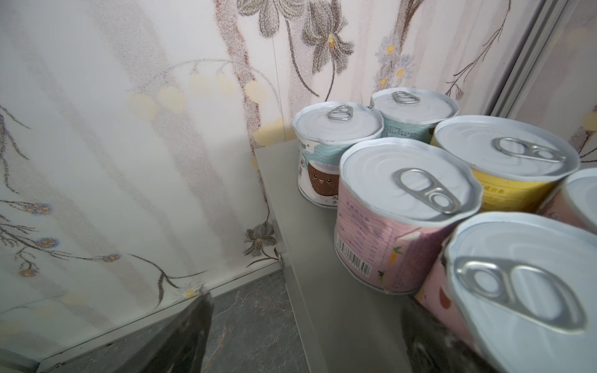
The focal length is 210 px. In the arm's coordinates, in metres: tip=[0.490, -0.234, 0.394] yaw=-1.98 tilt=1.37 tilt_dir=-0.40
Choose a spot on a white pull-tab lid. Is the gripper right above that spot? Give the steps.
White pull-tab lid: pixel (523, 291)
Going straight down, the gripper lands at: (306, 335)
Offset right in the image ≈ 0.074 m
Offset up in the image ≈ -0.010 m (measured in the arm's xy plane; from this camera angle, the point appears above the landing spot)
Image right, in the arm's axes = (cos(yaw), sin(yaw)) = (cos(-1.98), sin(-1.98)) = (-0.398, -0.917)
Image up, in the arm's axes = (-sin(yaw), cos(yaw)) = (0.917, -0.398)
Move = offset right * image right + offset up * image up = 0.074 * (-0.398, -0.917) + (-0.010) * (0.917, -0.398) = (-0.039, -0.064) m
New position = tip + move = (0.490, -0.234) + (-0.039, -0.064) = (0.451, -0.298) m
Length of the move = sqrt((-0.039)^2 + (-0.064)^2) = 0.075 m
Lined up (within 0.02 m)? 0.075 >= 0.02, so no
